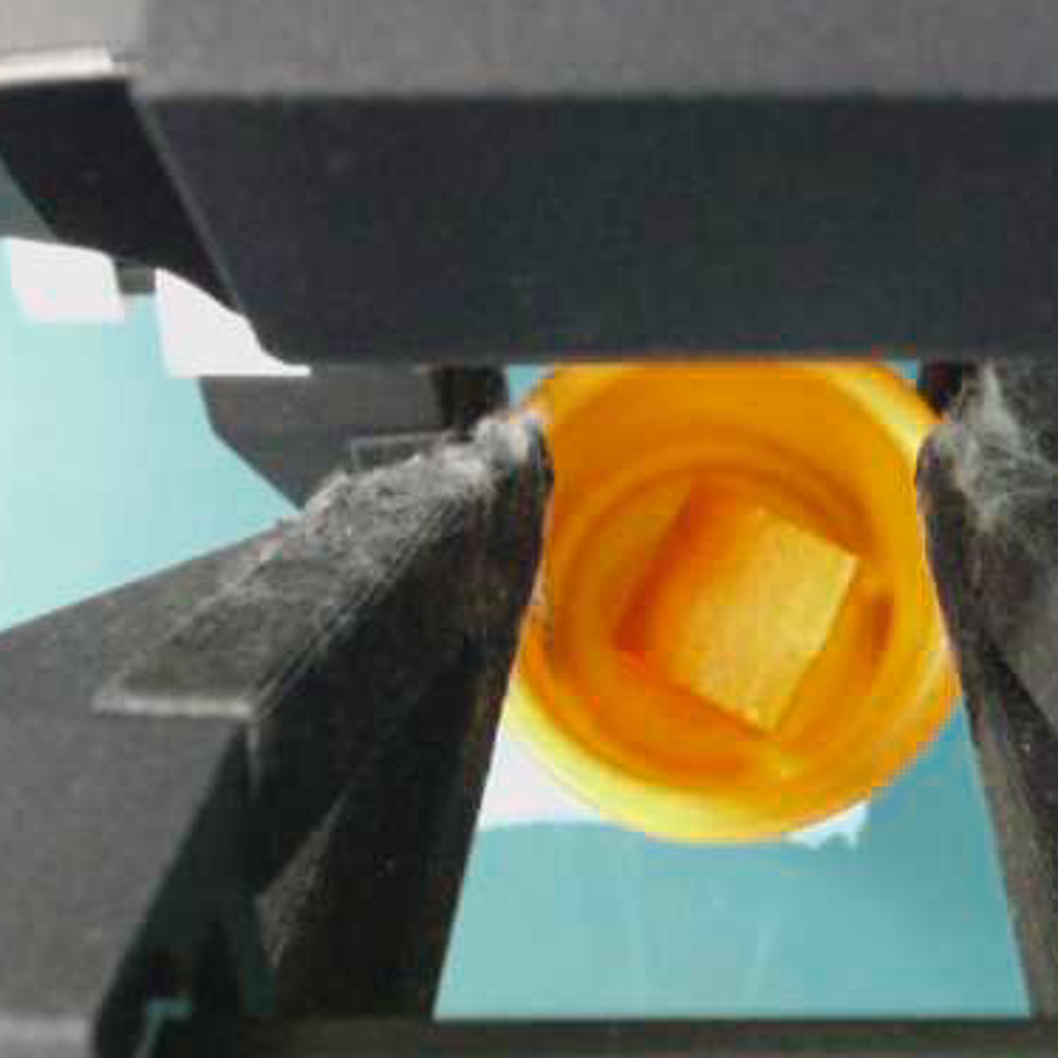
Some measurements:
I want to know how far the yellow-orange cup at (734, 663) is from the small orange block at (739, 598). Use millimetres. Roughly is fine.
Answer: 8mm
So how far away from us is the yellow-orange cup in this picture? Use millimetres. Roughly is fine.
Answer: 217mm
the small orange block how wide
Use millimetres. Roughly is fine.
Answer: 23mm
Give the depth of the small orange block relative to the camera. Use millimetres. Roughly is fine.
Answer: 219mm
